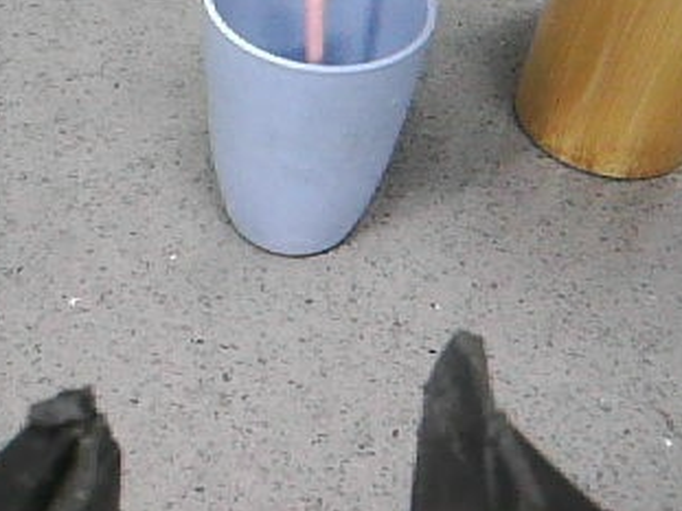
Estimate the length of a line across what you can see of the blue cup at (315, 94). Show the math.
True size ≈ 6.9 cm
Edges: (209, 94), (411, 94)
Apparent size = 411 - 209 = 202 px
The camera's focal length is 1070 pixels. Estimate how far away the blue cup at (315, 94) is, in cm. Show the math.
Distance from the camera = focal length × true size / apparent size = 1070 × 6.9 / 202 = 36.5 cm
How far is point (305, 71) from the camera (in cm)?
33.4
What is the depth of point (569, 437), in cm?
37.7
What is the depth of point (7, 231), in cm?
41.9
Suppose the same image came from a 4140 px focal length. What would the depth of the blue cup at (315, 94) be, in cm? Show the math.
Distance from the camera = focal length × true size / apparent size = 4140 × 6.9 / 202 = 141.4 cm
